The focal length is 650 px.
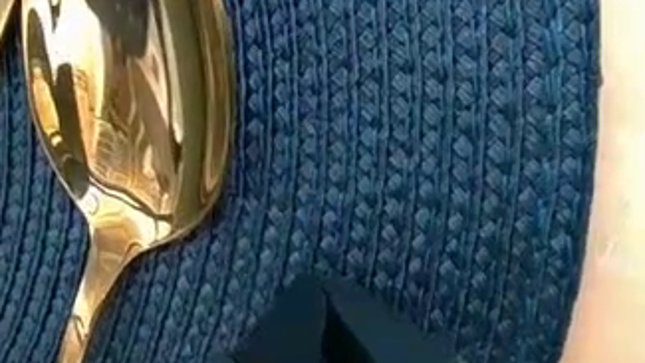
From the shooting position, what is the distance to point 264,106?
0.373 feet

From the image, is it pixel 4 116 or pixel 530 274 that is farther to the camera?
pixel 4 116

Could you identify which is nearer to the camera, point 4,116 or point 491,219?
point 491,219

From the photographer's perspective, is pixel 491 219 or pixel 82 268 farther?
pixel 82 268

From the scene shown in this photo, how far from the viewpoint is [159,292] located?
0.120m

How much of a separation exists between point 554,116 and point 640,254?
0.025 metres

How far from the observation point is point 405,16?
108 mm

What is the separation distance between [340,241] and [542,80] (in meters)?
0.041

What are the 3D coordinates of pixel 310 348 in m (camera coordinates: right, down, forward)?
(-0.002, 0.020, 0.077)

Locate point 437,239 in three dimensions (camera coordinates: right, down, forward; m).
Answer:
(0.018, 0.009, 0.105)

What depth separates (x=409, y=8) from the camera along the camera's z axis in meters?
0.108

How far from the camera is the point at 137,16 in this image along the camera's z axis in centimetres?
11.4

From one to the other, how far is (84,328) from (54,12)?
0.061 meters

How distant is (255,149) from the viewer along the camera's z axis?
115 millimetres

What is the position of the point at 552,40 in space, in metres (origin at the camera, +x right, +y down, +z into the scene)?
(0.035, -0.022, 0.103)

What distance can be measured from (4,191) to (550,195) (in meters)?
0.104

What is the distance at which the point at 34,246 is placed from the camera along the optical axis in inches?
5.03

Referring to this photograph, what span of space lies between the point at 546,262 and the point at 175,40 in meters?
0.073

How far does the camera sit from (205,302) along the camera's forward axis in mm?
117

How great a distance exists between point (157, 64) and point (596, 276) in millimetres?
81

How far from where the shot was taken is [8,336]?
0.420 feet
